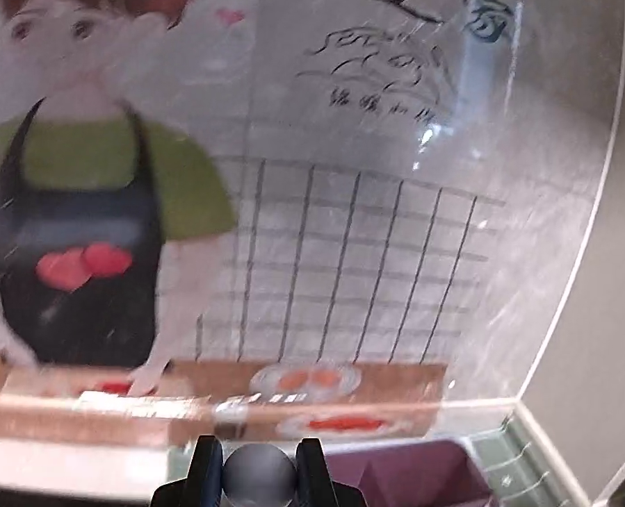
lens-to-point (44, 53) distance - 26.2 cm.
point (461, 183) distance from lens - 38.7 cm.
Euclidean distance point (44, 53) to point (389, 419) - 50.6 cm.
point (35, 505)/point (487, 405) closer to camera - Point (35, 505).
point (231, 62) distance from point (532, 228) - 34.0 cm.
